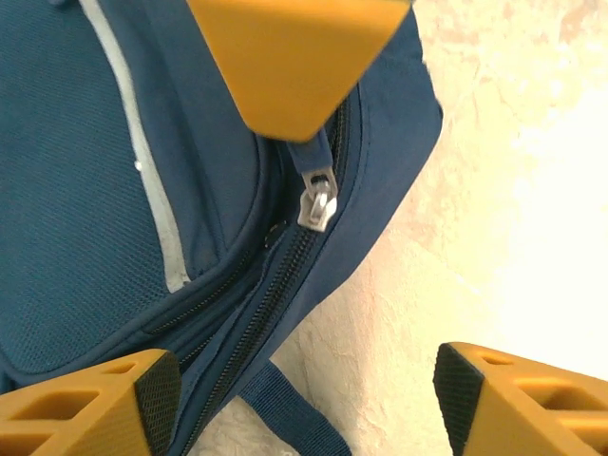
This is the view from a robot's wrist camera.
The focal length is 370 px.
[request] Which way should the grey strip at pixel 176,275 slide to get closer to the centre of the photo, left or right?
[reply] Right.
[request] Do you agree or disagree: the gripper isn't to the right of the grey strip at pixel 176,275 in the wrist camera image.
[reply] Disagree.
